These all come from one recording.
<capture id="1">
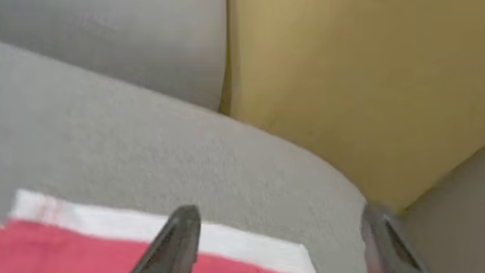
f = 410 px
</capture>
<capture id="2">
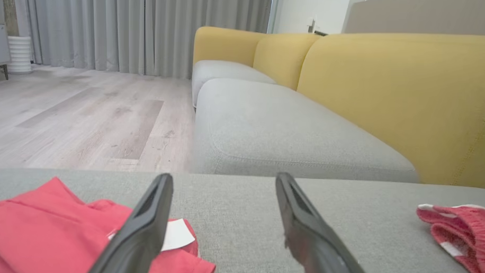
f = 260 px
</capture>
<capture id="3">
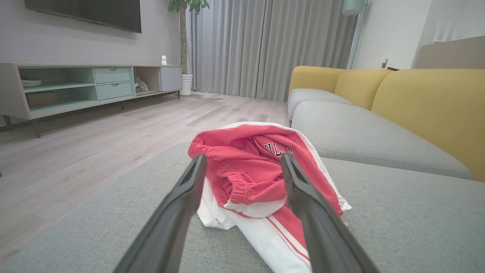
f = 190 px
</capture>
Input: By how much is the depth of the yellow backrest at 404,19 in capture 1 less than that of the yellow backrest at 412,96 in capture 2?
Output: 435 millimetres
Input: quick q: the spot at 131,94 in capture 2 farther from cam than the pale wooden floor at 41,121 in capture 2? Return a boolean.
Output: true
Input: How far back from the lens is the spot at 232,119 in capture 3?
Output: 2087 millimetres
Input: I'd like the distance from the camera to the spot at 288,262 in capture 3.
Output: 183 millimetres
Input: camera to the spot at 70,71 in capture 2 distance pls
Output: 2889 millimetres
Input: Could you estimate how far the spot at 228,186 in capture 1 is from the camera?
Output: 289 millimetres
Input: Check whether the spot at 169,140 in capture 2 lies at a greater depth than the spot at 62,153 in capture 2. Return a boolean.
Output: true
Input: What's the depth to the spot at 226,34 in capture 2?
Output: 2679 millimetres
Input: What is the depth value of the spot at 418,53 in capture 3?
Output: 1458 millimetres
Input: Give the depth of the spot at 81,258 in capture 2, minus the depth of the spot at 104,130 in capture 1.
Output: -113 millimetres
